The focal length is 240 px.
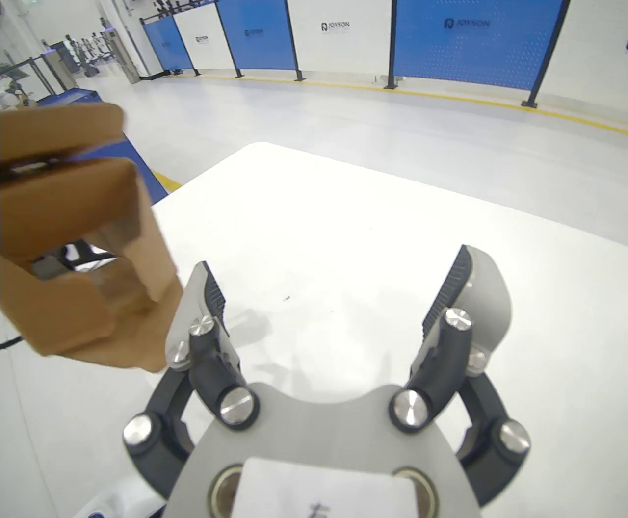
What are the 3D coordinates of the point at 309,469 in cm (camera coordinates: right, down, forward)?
(-0.1, 4.7, 4.5)

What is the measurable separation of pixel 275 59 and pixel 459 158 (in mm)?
3223

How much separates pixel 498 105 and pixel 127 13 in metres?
6.101

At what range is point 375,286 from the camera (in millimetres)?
371

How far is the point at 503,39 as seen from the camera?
2.021 m

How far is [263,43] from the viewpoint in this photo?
343.2 cm

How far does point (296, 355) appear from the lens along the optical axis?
31.5 centimetres

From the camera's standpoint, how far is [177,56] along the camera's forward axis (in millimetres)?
4217

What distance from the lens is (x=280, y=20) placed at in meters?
3.107

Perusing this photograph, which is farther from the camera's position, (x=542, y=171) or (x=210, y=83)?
(x=210, y=83)

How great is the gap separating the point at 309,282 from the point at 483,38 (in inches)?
121.54

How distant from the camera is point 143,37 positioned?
13.548ft

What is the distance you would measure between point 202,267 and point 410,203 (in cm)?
47.0

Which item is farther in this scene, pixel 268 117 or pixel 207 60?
pixel 207 60

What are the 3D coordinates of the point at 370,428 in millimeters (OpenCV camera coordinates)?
(12, 43, 52)

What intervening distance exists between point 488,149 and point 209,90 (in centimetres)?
406.7

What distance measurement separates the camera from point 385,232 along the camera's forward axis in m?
0.446

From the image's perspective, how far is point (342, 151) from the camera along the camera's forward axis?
203.3 centimetres

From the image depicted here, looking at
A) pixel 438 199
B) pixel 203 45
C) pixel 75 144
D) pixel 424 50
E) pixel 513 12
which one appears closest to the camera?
pixel 75 144

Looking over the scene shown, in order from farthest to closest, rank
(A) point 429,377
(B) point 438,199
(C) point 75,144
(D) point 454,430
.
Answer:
(B) point 438,199
(D) point 454,430
(C) point 75,144
(A) point 429,377

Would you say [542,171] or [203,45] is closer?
[542,171]

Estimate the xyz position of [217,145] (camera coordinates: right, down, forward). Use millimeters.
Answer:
(-1008, -983, 2363)

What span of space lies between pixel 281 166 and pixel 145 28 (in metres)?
6.023
